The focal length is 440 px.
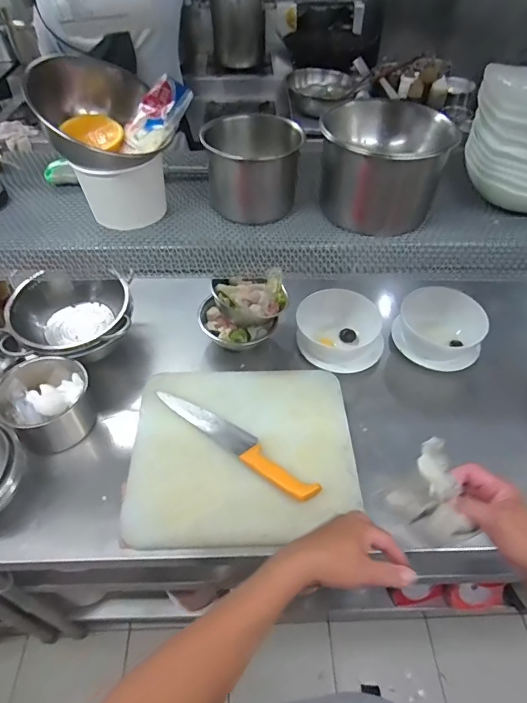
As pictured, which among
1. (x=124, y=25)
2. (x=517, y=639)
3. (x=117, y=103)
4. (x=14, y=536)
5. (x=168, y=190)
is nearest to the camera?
(x=124, y=25)

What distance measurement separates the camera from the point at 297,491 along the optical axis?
716mm

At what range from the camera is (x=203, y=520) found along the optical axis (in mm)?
711

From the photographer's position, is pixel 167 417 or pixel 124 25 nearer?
pixel 124 25

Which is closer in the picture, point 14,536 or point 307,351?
point 14,536

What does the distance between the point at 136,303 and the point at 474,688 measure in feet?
4.71

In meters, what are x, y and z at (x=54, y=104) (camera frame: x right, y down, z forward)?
(-0.225, -0.267, 0.472)

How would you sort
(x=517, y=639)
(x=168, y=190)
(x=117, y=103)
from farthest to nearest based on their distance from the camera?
(x=517, y=639) → (x=168, y=190) → (x=117, y=103)

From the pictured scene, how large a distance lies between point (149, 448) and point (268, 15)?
2.21 m

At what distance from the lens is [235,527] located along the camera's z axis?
2.311 ft

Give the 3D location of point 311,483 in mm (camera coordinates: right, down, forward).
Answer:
(79, 217, 721)

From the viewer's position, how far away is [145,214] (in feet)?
1.82

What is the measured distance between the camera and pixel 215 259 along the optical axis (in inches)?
20.56

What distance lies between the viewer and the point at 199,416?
0.82 m

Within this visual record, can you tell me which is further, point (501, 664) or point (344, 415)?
point (501, 664)

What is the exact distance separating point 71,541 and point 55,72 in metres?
0.65

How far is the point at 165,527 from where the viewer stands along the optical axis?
0.70m

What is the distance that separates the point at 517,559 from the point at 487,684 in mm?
1136

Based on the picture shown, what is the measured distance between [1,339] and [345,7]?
2.38 metres

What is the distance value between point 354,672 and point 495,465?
2.756 feet

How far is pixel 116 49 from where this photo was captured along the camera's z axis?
126.8cm

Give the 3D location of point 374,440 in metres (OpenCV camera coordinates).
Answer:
(0.213, 0.170, 0.838)

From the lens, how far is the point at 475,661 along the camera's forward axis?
4.210ft
